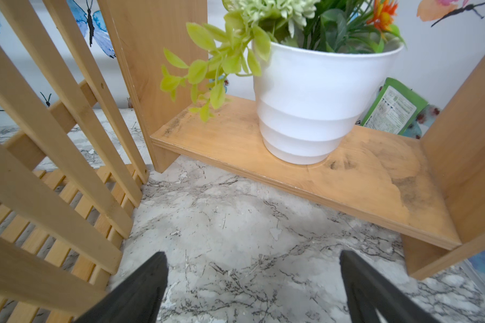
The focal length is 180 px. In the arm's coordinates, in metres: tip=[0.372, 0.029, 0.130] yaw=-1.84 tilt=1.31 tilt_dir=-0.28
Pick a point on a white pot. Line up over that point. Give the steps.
White pot: at (315, 89)
Where the gripper would land: (244, 317)
Error right in the image: about 0.047 m
Error up in the image: about 0.097 m
Image right, in the arm's axes = (cos(yaw), sin(yaw)) = (cos(-1.84), sin(-1.84)) = (-0.266, -0.964)
Image up, in the arm's axes = (-sin(yaw), cos(yaw)) = (0.964, -0.266)
Move = error right * image right + error up * image up = 0.047 * (-0.266, -0.964) + 0.097 * (0.964, -0.266) = (0.081, -0.071) m
Goal = tip + move = (0.372, 0.029) + (0.081, -0.071) = (0.453, -0.042) m
Length of the move = sqrt(0.081^2 + (-0.071)^2) = 0.108 m
Already lined up (within 0.02 m)? 0.108 >= 0.02, so no
